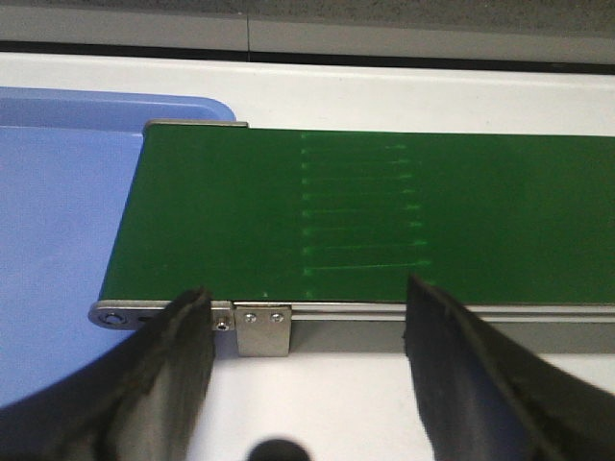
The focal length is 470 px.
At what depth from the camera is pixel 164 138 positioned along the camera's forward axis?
349mm

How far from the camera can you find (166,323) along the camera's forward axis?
9.7 cm

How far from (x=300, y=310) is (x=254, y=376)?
0.237ft

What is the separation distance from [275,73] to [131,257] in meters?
0.30

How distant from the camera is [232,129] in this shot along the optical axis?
0.36 m

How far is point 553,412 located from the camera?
66 mm

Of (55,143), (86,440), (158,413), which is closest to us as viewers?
(86,440)

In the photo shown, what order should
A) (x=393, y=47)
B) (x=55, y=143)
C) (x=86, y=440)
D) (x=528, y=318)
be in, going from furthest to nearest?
(x=393, y=47)
(x=55, y=143)
(x=528, y=318)
(x=86, y=440)

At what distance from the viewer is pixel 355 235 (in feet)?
1.00

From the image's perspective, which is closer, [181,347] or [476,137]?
[181,347]

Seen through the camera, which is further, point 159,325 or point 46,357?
point 46,357

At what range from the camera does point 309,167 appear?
1.122 ft

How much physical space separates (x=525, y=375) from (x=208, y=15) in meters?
0.50

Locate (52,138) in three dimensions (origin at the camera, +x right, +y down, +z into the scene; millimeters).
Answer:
(-234, -64, 434)

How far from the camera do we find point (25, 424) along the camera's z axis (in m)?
0.06

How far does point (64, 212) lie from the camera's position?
0.38 metres

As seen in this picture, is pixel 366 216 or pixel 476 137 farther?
pixel 476 137

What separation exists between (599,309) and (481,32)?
0.35 metres

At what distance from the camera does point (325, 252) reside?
0.30 metres

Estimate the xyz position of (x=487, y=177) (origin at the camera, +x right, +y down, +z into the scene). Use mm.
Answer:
(131, -23, 345)

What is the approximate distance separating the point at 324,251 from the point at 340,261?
13 millimetres

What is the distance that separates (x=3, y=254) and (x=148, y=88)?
218 mm

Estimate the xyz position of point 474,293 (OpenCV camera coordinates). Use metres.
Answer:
(0.100, 0.051, 0.286)
